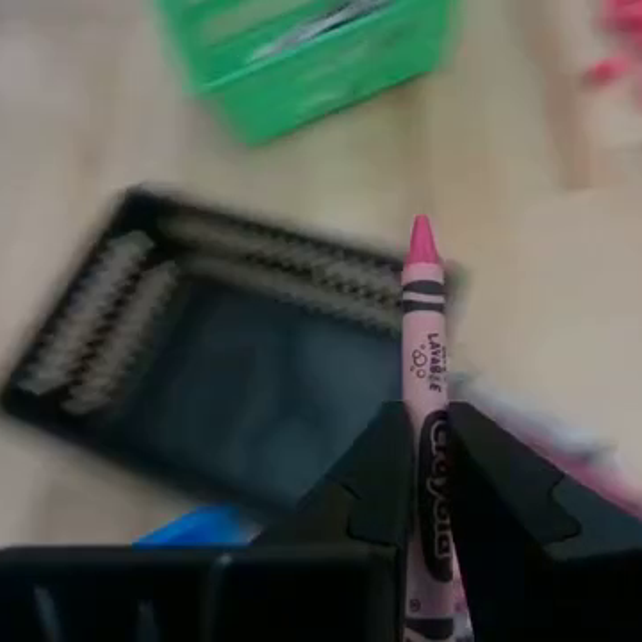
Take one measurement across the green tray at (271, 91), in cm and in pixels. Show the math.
True size: about 13.3 cm
Opposite edges: (184, 72), (425, 72)
Size in the image = 425 - 184 = 241 px
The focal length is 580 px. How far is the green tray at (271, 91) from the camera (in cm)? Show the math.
Depth = focal length * true size / size in the image = 580 * 13.3 / 241 = 32.0 cm
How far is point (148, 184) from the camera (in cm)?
32.4
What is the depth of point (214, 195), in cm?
31.5
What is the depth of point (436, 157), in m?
0.31
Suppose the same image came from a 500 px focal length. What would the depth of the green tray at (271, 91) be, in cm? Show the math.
Depth = focal length * true size / size in the image = 500 * 13.3 / 241 = 27.6 cm
